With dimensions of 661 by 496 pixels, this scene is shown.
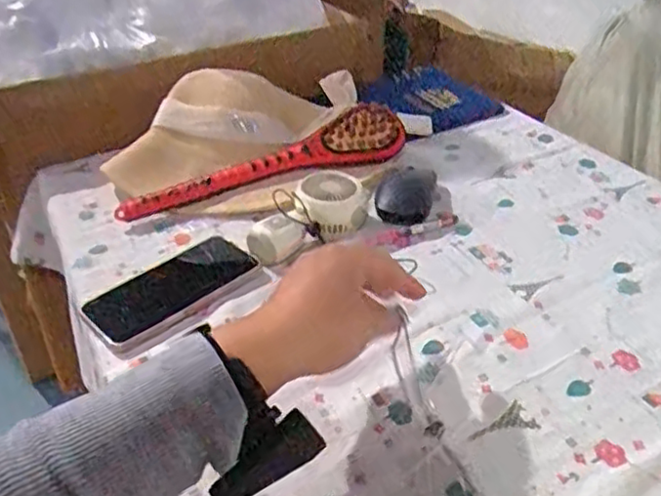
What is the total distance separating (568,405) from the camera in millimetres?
488

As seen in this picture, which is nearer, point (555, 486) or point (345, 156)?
point (555, 486)

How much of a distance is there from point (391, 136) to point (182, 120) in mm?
244

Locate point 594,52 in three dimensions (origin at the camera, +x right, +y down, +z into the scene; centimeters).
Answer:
(48.0, -35.7, 124.9)

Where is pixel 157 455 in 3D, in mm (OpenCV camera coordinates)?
(-92, 110, 349)

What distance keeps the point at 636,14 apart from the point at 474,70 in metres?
0.495

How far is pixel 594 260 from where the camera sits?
0.634 metres

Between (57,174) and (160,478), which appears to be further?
(57,174)

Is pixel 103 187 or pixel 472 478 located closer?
pixel 472 478

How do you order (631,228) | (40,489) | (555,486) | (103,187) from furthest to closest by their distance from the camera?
(103,187), (631,228), (555,486), (40,489)

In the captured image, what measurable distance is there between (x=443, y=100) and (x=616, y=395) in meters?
0.555

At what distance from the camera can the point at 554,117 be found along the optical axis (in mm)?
1286

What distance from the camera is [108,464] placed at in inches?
13.17

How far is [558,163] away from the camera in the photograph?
31.17 inches

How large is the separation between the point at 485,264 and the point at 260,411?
32.3 centimetres

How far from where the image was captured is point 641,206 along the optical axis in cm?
71.4

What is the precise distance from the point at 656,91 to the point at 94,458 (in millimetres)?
1051

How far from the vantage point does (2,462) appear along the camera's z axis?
32.7 centimetres

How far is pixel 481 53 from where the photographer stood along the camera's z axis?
5.380ft

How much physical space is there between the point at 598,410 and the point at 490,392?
74 mm

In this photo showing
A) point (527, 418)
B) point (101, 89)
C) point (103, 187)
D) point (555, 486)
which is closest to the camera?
point (555, 486)

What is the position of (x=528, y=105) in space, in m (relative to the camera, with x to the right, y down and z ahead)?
(0.493, -0.355, 1.698)

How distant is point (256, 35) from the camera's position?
100.1 centimetres
